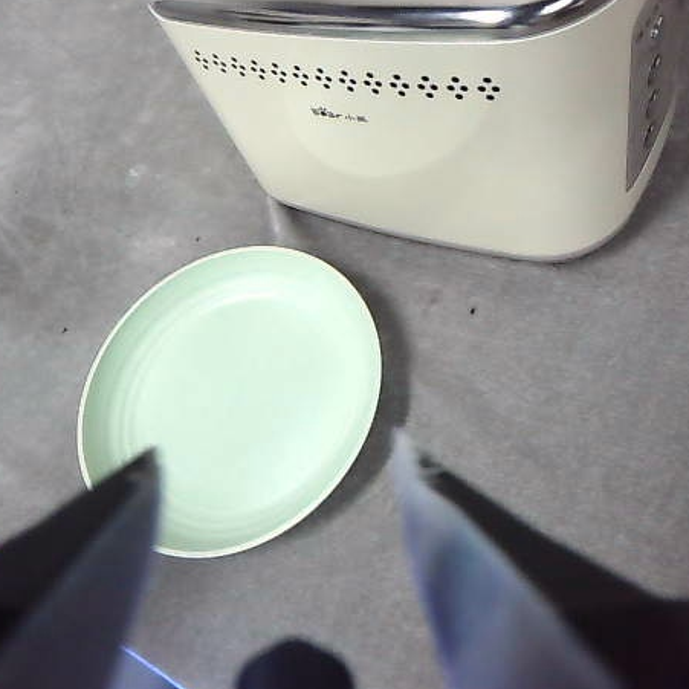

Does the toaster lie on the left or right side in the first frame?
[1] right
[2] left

[1] right

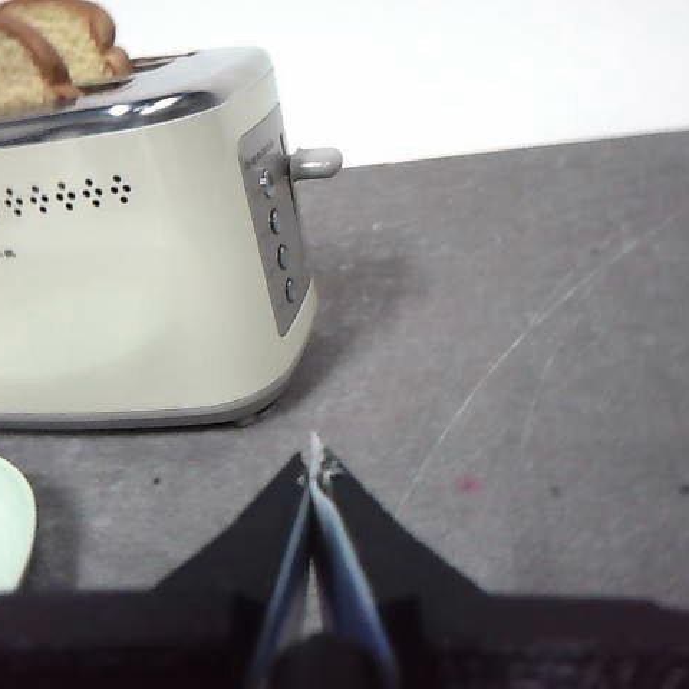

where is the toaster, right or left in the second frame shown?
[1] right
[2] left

[2] left

